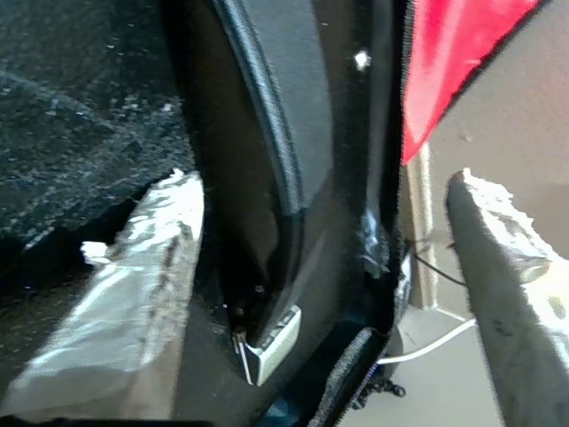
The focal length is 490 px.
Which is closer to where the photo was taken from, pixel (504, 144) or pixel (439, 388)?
pixel (504, 144)

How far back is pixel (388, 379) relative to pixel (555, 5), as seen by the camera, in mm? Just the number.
423

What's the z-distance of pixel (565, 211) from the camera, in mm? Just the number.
479

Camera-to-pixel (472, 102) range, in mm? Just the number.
450

